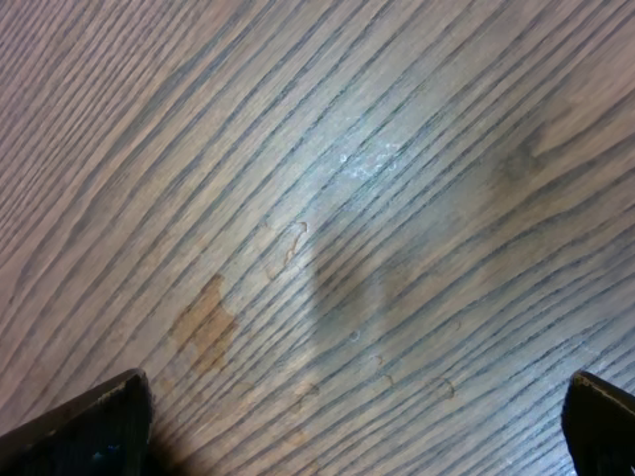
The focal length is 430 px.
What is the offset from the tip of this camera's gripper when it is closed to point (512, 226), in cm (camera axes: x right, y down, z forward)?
(6.5, -3.9, 6.2)

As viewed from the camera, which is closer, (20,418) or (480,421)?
(480,421)

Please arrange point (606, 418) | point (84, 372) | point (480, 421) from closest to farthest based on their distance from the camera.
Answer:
1. point (606, 418)
2. point (480, 421)
3. point (84, 372)

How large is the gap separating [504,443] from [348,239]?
0.106 meters

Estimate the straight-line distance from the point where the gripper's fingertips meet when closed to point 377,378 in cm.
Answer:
9.0

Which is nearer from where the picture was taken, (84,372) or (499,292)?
(499,292)

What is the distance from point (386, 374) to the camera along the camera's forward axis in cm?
17.8

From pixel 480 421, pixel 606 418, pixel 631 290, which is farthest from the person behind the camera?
pixel 480 421

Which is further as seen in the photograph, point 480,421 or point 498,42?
point 480,421

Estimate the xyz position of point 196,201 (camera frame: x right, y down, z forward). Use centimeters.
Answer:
(-5.1, -1.6, 19.0)

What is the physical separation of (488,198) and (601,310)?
60mm

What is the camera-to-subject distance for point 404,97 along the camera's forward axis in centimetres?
16.0

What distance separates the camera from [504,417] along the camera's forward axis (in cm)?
16.8

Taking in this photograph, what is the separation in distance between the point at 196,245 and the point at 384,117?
97 mm

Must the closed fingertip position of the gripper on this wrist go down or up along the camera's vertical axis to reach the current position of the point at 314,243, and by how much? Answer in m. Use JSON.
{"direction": "up", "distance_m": 0.032}

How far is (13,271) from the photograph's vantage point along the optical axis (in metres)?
0.221

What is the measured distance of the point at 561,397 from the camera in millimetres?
161

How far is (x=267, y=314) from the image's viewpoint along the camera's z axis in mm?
189

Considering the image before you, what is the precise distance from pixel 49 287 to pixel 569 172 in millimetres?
235

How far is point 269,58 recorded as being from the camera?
17.2cm

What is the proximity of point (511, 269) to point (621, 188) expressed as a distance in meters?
0.048

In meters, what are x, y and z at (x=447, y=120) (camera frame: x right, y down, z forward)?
(0.049, -0.044, 0.157)

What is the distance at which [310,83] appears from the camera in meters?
0.169

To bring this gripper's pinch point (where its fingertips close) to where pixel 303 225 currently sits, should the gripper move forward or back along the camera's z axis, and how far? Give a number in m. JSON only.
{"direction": "forward", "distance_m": 0.084}

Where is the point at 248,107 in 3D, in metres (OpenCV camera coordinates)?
(-0.028, -0.053, 0.177)

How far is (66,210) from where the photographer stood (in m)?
0.208
